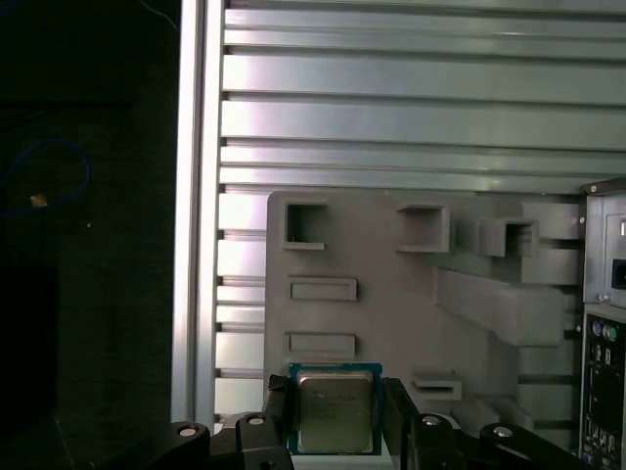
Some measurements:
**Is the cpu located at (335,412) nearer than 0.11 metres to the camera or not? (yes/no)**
No.

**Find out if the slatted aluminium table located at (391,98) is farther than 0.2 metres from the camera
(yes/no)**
Yes.

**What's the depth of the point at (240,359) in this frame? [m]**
Its depth is about 0.335 metres.

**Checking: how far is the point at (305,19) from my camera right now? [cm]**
It's 33.4 centimetres away.

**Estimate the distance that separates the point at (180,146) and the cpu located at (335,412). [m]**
That's roughly 0.263 metres.

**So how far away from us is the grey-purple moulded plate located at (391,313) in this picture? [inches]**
12.9 inches, roughly.

